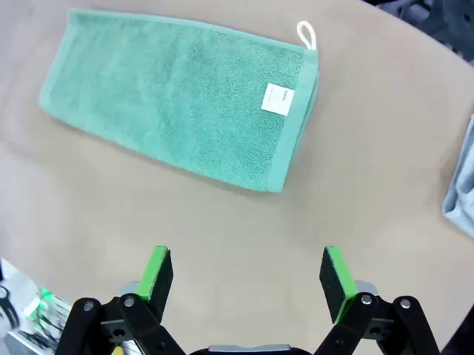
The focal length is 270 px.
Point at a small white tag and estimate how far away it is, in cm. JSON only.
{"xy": [277, 100], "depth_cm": 29.7}
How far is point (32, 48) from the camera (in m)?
0.310
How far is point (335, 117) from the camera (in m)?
0.297
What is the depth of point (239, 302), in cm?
35.3
